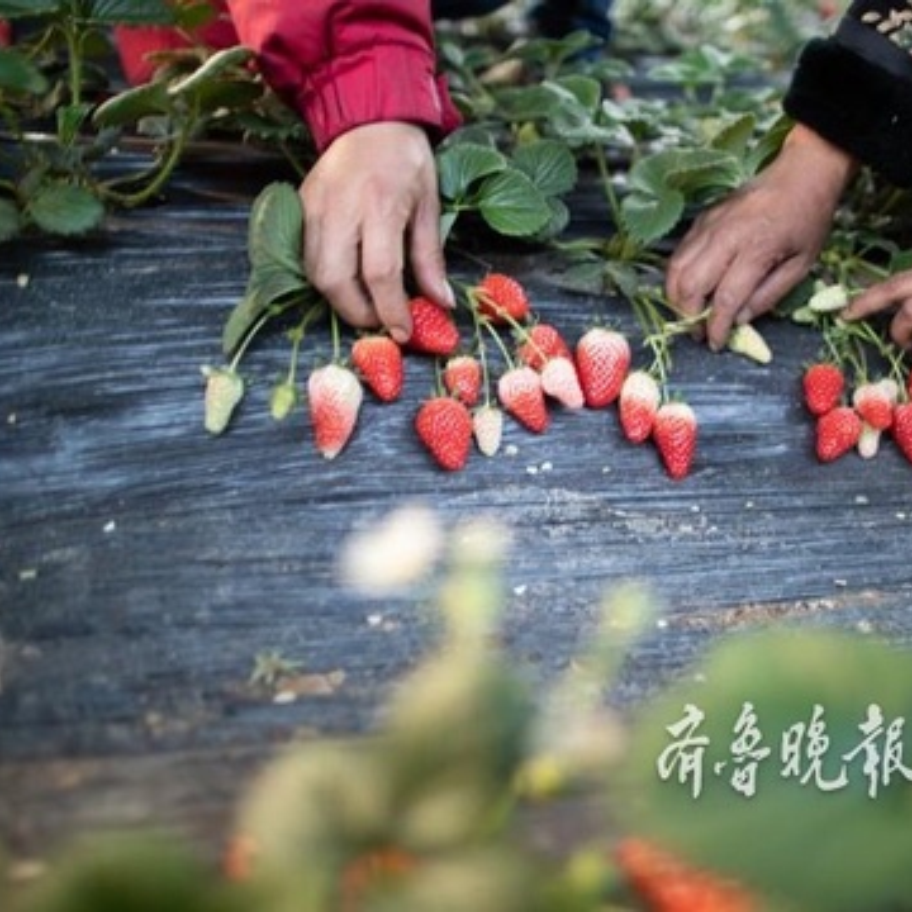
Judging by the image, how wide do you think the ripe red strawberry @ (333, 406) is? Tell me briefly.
For the ripe red strawberry @ (333, 406), the width is 2.7 centimetres.
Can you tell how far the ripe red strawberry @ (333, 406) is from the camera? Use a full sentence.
The ripe red strawberry @ (333, 406) appears at a camera distance of 107.6 centimetres.
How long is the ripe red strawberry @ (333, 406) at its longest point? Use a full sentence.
In the real world, the longest dimension of the ripe red strawberry @ (333, 406) is about 4.6 centimetres.
